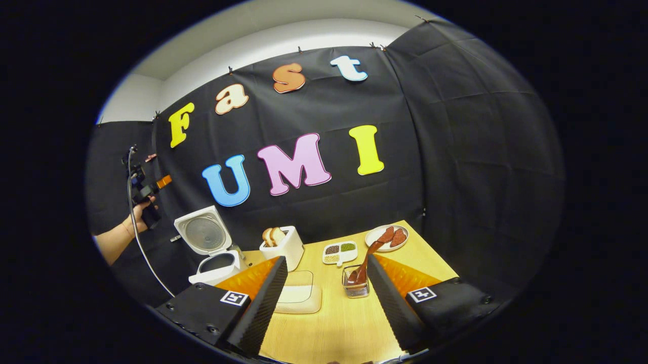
The distance between the lens and the surface at (256, 218) is 91.2 cm.
The distance between the lens and the surface at (307, 194) is 89.5 cm.
In the comparison between the surface at (299, 246) and the surface at (199, 190), the closer to the camera is the surface at (299, 246).
The distance between the lens and the surface at (287, 190) is 88.7 cm.
The estimated depth of the surface at (444, 232) from the camera is 79.0 cm.
Judging by eye, the surface at (236, 120) is 80.1 cm from the camera.
Between the surface at (256, 218) and the surface at (307, 194), the distance is 36.2 cm.
